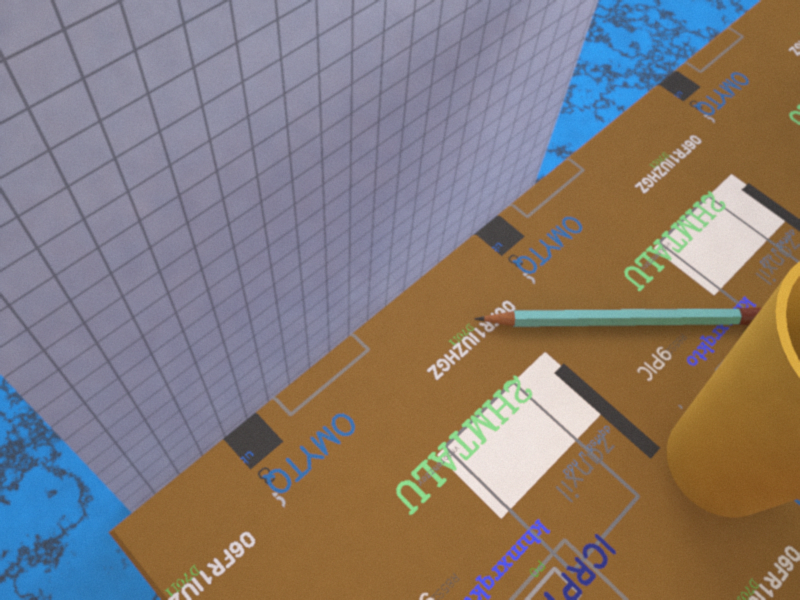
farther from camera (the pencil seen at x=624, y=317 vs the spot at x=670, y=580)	the pencil seen at x=624, y=317
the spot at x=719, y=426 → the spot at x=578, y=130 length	129.9 cm
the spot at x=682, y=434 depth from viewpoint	30.1 cm
